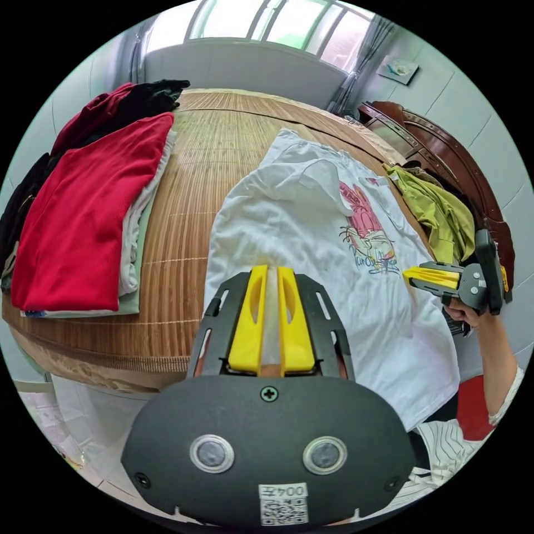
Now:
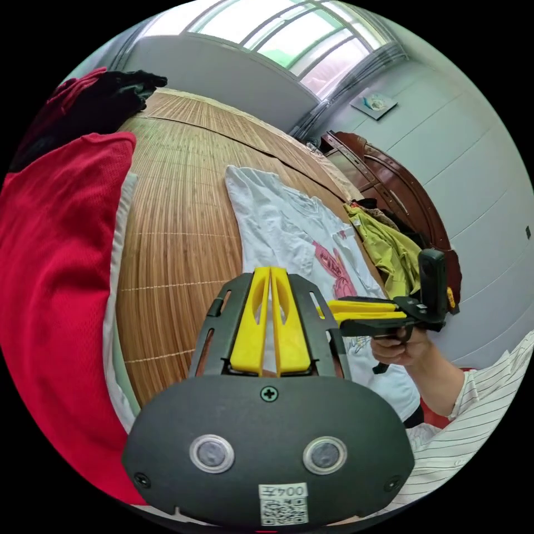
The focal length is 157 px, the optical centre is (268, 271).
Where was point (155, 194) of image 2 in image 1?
[192, 149]
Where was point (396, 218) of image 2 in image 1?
[441, 178]
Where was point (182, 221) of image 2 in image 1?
[209, 159]
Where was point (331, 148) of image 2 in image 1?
[370, 118]
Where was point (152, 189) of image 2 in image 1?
[190, 147]
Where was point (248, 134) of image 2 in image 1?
[274, 110]
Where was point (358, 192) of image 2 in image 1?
[403, 158]
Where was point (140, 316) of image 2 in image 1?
[171, 199]
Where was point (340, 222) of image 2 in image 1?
[373, 174]
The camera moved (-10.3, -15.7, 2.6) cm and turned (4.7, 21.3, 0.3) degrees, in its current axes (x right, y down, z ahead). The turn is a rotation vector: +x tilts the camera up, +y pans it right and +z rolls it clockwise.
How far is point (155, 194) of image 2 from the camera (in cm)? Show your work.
Same point in image 1: (192, 149)
Lens distortion: too large to triangulate
Depth by eye ≈ 20.6 cm
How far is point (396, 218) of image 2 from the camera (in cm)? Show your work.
Same point in image 1: (441, 178)
Lens distortion: too large to triangulate
Depth by eye ≈ 87.5 cm
